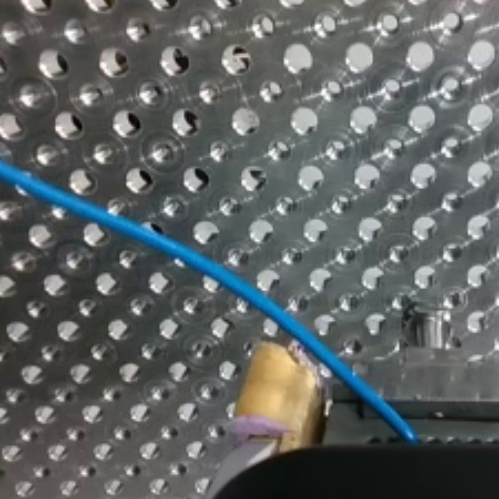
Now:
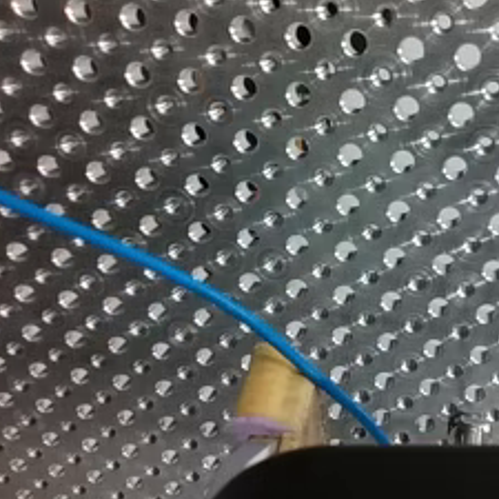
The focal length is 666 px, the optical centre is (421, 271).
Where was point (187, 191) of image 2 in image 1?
[42, 75]
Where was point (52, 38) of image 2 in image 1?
out of view
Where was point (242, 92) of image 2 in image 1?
out of view
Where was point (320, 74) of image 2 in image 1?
out of view
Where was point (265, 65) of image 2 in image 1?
out of view
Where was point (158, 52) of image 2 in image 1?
out of view
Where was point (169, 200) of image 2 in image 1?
[24, 91]
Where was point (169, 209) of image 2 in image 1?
[26, 103]
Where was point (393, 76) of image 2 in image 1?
out of view
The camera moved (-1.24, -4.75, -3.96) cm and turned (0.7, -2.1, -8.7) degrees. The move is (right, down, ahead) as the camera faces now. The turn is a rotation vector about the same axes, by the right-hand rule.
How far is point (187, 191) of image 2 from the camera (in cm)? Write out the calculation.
In image 1: (42, 75)
Lens distortion: small
Corrected for the turn = (42, 75) rotated by (-0.7, 2.1, 8.7) degrees = (107, 35)
Shift in y = 35 − 191 = -156 px
Pixels from centre = 35 − 271 = -236 px
Depth = (focal length × move down − pixels from centre × move ahead) ÷ shift = (666 × (-4.75) − (-236) × (-3.96)) ÷ (-156) = (-3163.5 − 934.56) ÷ (-156) = -4098.06 ÷ (-156) = 26.3 cm
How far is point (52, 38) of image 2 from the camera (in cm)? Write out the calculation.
In image 1: out of view, so can't triangulate
Depth by eye ≈ 24.5 cm
